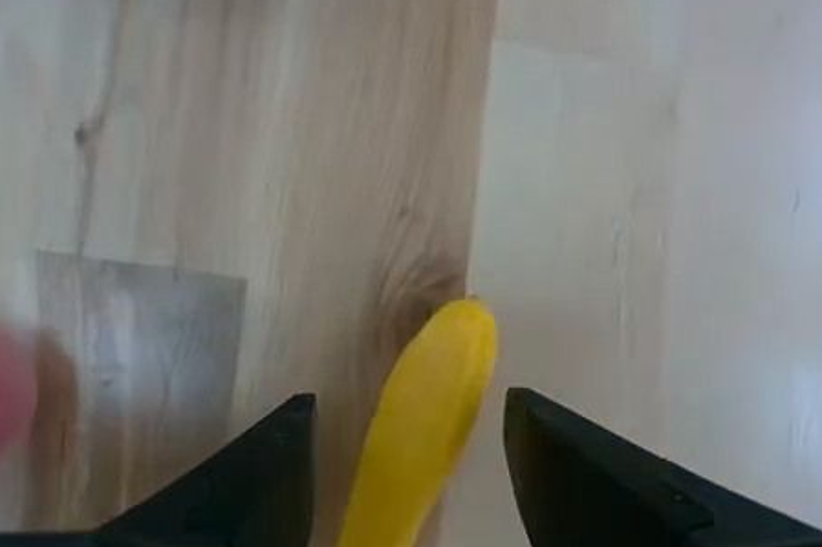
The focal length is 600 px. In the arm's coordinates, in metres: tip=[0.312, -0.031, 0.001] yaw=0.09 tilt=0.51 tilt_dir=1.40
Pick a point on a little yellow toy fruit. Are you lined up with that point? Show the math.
Little yellow toy fruit: at (434, 386)
Where the gripper would land: (408, 416)
Offset right in the image ≈ 0.004 m
Offset up in the image ≈ 0.006 m
Image right, in the arm's axes = (cos(yaw), sin(yaw)) = (cos(0.09), sin(0.09)) = (0.996, 0.090)
Image up, in the arm's axes = (-sin(yaw), cos(yaw)) = (-0.090, 0.996)
Move = offset right × image right + offset up × image up = 0.004 × (0.996, 0.090) + 0.006 × (-0.090, 0.996) = (0.003, 0.006) m
Target = tip + move = (0.312, -0.031) + (0.003, 0.006) = (0.315, -0.025) m
Distance to move = √(0.003² + 0.006²) = 0.007 m
Lined up (within 0.02 m)? 0.007 < 0.02, so yes
